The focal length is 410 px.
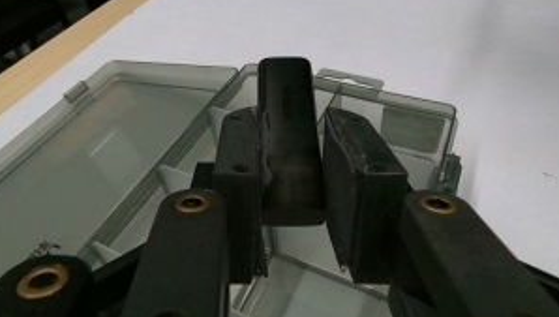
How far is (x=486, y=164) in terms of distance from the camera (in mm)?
247

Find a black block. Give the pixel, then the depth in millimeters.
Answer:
[289,137], 103 millimeters

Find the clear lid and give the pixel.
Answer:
[64,179]

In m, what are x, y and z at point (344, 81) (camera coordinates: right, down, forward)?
(0.040, -0.048, 0.255)

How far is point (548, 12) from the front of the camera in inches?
14.06

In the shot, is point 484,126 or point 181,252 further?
point 484,126

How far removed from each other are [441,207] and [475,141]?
0.207m

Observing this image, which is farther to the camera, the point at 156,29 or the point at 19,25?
the point at 19,25

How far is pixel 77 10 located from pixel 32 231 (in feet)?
5.892

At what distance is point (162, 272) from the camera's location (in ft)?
0.188

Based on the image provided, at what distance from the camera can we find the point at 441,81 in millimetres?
303

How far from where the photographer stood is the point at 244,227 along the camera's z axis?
0.080 meters

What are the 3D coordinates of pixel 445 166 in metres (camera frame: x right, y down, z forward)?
(0.079, 0.003, 0.197)

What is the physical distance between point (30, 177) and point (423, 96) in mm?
272

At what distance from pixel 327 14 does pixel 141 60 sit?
178mm

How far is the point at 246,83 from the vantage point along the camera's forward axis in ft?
0.862

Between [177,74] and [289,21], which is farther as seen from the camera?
[289,21]

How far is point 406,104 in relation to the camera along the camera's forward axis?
227mm

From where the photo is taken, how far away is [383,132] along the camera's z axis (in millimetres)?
245
